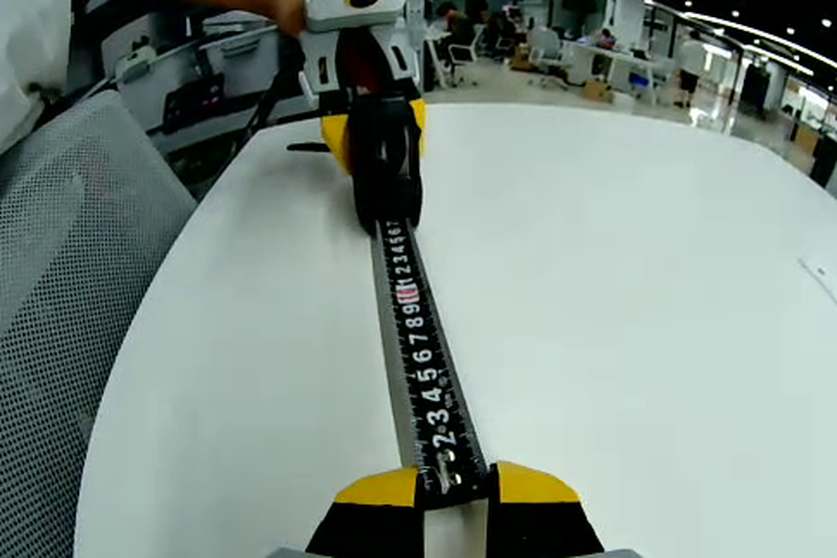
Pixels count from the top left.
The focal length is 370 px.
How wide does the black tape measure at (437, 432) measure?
2.7 cm
